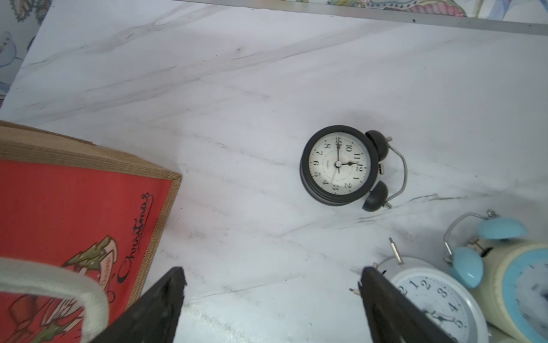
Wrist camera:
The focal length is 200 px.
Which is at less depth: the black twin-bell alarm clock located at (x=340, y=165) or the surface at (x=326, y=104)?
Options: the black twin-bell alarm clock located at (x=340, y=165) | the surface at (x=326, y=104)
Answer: the black twin-bell alarm clock located at (x=340, y=165)
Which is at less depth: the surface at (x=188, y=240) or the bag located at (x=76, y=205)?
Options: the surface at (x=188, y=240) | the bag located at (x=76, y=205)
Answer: the bag located at (x=76, y=205)
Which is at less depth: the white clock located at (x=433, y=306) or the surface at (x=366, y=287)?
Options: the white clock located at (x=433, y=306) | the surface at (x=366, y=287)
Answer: the surface at (x=366, y=287)
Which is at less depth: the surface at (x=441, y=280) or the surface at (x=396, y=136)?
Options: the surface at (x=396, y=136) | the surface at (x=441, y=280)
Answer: the surface at (x=441, y=280)
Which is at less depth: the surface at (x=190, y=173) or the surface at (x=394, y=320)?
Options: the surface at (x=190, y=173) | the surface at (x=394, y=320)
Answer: the surface at (x=394, y=320)
